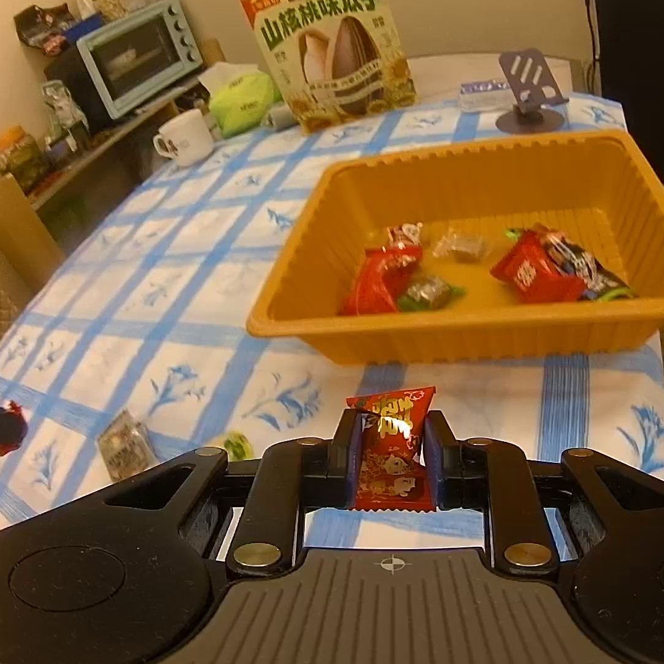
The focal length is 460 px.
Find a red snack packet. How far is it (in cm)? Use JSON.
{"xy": [384, 275], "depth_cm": 33.9}
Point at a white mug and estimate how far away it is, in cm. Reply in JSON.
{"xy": [185, 141], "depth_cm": 72.0}
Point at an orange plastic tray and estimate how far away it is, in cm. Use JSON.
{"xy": [590, 186], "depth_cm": 37.1}
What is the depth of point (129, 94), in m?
1.167
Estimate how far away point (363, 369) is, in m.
0.319
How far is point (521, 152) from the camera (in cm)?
37.1
